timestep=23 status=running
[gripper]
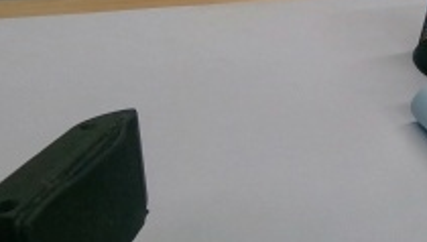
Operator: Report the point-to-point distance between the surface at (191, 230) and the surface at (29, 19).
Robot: As the crow flies, the surface at (191, 230) to the surface at (29, 19) is 10.6 in.
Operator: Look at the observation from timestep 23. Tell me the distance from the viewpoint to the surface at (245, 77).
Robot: The distance from the camera to the surface at (245, 77) is 12.6 in.
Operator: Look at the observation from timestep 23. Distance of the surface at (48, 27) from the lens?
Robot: The camera sees the surface at (48, 27) at a depth of 15.3 in.
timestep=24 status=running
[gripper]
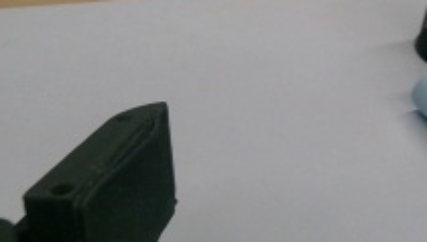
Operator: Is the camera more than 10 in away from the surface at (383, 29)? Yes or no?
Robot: Yes
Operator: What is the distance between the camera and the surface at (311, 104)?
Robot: The distance between the camera and the surface at (311, 104) comes out to 11.1 in.
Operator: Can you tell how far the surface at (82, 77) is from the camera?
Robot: Measured from the camera, the surface at (82, 77) is 12.4 in away.
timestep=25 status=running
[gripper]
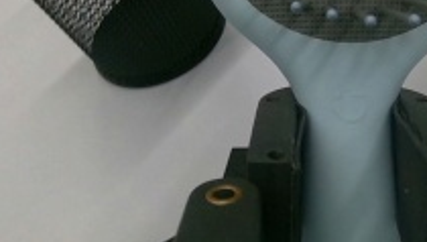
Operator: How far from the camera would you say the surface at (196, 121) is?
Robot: In camera coordinates, the surface at (196, 121) has a depth of 9.0 in.
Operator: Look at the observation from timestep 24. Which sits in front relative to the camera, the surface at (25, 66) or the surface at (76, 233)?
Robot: Depth-wise, of the surface at (25, 66) and the surface at (76, 233), the nearer is the surface at (76, 233).
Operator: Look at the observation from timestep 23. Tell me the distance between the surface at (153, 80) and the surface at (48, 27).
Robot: Between the surface at (153, 80) and the surface at (48, 27), the distance is 4.8 in.
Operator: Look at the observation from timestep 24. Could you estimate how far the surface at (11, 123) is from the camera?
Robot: The camera depth at the surface at (11, 123) is 11.0 in.
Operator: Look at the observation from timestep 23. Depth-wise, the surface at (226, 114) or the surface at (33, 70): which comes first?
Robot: For the surface at (226, 114) versus the surface at (33, 70), closer to the camera is the surface at (226, 114).
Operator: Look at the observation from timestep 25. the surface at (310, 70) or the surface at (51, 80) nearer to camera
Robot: From the camera's viewpoint, the closer of the surface at (310, 70) and the surface at (51, 80) is the surface at (310, 70).
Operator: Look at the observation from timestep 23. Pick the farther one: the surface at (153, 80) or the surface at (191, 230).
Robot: When the surface at (153, 80) and the surface at (191, 230) are compared by camera distance, the farther is the surface at (153, 80).
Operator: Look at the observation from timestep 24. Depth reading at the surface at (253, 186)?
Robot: Measured from the camera, the surface at (253, 186) is 9.1 in away.
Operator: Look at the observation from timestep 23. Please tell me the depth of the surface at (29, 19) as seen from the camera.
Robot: The distance from the camera to the surface at (29, 19) is 15.7 in.
